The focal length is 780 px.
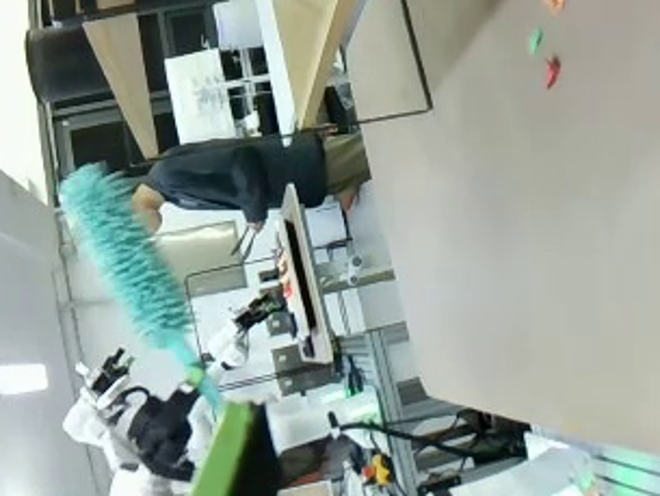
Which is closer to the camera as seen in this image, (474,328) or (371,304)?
(474,328)

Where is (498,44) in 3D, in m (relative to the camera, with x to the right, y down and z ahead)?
(0.150, -0.181, 0.666)

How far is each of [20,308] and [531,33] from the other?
14.757 ft

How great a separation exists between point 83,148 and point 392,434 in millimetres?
3920

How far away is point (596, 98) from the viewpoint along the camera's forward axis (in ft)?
1.700

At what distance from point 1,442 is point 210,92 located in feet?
8.129

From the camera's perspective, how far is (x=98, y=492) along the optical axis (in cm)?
525.2

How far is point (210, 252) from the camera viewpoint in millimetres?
5813

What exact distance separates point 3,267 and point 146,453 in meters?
3.654

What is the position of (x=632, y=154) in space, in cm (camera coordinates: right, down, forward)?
(20.1, -6.0, 48.7)

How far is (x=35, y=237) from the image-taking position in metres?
5.154

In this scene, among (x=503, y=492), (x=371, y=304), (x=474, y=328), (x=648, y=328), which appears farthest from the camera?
(x=371, y=304)

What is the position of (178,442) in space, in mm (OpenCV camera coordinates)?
(-233, 298, 1151)

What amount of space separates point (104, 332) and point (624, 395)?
5318mm

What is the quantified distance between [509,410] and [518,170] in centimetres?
31.2

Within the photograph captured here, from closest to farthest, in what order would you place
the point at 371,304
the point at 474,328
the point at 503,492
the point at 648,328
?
the point at 648,328
the point at 474,328
the point at 503,492
the point at 371,304

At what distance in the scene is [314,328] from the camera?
2.502 meters

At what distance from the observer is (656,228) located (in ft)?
1.568

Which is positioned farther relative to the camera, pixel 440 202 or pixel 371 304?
pixel 371 304

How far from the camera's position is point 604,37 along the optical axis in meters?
0.486

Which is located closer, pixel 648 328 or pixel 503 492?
pixel 648 328

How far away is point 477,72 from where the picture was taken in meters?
0.735

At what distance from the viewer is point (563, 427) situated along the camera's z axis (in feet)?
2.331
